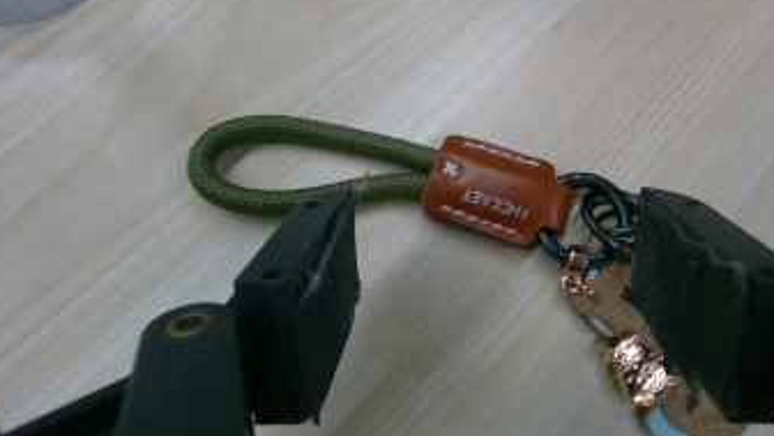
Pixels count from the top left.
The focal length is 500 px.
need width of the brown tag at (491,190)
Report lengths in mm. 24
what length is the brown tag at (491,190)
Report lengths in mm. 38
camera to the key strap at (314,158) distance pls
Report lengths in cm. 14.2
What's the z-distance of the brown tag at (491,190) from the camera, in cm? 13.0
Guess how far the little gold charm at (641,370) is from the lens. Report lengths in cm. 12.5
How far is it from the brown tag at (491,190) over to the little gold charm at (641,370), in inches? 2.3
